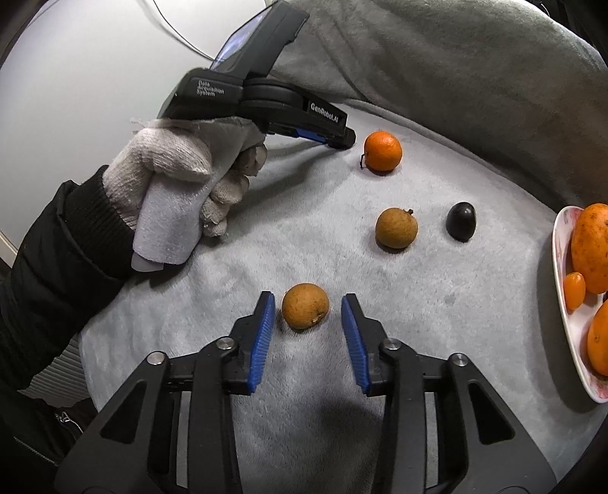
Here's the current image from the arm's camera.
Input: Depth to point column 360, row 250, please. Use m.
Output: 0.154 metres
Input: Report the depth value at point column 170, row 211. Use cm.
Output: 12.9 centimetres
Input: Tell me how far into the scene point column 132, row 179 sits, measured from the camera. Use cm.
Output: 11.3 centimetres
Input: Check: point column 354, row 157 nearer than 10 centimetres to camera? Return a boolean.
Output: False
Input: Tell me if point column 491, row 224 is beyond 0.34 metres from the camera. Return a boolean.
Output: False
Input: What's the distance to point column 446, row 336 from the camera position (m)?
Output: 0.108 metres
